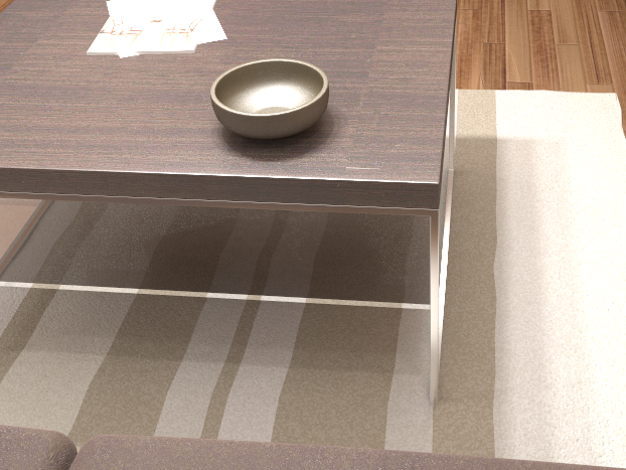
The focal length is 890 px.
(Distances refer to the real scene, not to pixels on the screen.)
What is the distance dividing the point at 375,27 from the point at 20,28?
84cm

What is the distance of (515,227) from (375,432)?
74 cm

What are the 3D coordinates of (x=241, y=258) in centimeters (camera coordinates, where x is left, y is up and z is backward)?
(15, -5, -184)

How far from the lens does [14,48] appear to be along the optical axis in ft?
6.67

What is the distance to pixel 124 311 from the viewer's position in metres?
2.14

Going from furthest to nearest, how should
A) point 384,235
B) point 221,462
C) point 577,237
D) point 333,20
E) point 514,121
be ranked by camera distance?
point 514,121
point 577,237
point 333,20
point 384,235
point 221,462

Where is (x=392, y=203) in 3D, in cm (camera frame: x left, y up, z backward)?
(-14, 5, -154)

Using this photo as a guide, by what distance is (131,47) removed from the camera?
1981 millimetres

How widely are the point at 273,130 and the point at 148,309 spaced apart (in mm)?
733

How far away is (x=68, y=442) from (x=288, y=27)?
1.16 metres

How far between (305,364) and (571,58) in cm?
162

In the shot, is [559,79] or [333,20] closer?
[333,20]

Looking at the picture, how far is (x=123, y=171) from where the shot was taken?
5.25ft

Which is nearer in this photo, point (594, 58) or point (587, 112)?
point (587, 112)

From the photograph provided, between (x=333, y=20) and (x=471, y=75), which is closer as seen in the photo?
(x=333, y=20)

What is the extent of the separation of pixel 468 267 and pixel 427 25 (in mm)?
593

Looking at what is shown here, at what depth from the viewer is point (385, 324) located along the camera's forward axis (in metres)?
2.03

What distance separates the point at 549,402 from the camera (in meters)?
1.82

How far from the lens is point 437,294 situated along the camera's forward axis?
1.66 m

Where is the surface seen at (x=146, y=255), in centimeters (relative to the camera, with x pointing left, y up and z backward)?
(34, -4, -188)

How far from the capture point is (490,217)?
2306mm

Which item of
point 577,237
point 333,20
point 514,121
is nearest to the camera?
point 333,20

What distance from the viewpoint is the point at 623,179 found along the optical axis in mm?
2397
